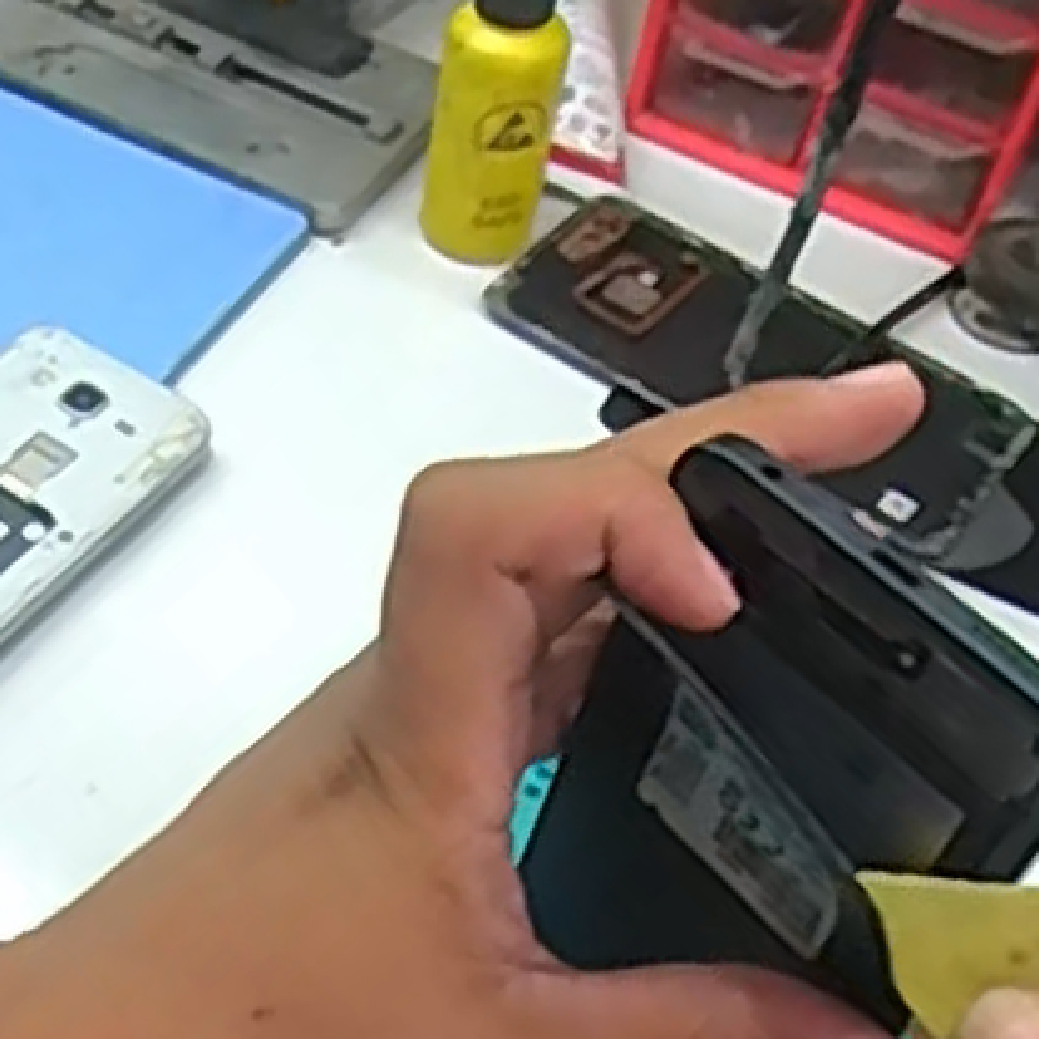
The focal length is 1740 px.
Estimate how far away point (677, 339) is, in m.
0.510
